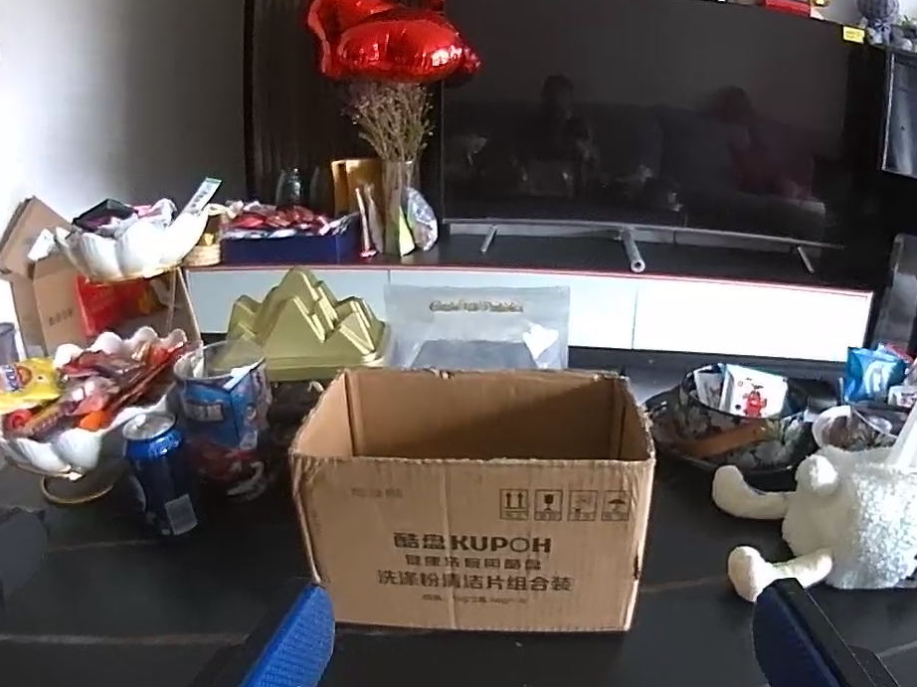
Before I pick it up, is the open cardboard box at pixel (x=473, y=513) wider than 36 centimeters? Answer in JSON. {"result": false}
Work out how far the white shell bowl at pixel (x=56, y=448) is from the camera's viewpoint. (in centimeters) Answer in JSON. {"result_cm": 44.5}
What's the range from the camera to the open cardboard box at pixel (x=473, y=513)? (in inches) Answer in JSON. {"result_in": 15.0}
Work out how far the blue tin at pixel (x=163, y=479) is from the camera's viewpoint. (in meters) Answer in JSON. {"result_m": 0.469}
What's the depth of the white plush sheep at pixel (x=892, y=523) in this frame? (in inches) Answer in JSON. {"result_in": 17.4}
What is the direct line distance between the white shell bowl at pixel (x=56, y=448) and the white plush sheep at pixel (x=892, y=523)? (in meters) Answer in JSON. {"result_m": 0.751}
